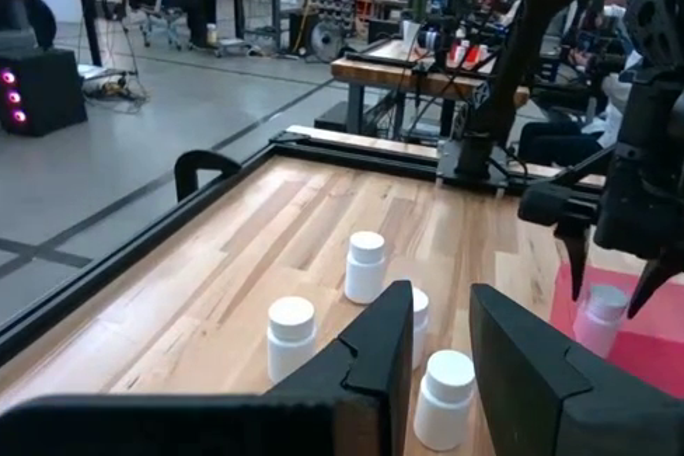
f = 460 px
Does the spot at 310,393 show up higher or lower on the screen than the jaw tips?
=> lower
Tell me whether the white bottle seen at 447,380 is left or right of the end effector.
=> right
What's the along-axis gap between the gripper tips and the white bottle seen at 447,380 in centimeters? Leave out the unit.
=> 16.6
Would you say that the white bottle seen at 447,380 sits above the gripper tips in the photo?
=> no
